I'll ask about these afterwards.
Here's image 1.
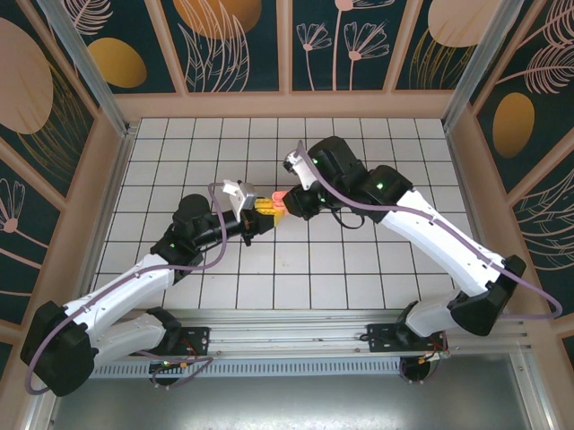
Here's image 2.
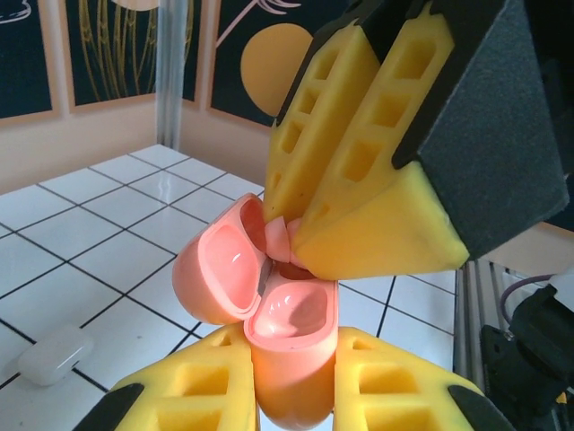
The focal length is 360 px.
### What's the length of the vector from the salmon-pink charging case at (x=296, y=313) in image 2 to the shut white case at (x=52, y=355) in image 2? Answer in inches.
13.9 inches.

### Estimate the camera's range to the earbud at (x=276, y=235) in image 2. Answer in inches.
3.9 inches.

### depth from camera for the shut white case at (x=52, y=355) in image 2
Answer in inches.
13.3 inches.

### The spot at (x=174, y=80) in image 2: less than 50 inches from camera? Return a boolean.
True

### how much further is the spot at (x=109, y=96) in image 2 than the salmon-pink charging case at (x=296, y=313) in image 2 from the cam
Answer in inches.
23.6 inches.

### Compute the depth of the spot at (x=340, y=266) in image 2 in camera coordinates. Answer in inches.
3.6 inches.

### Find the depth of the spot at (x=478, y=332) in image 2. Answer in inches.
20.1 inches.

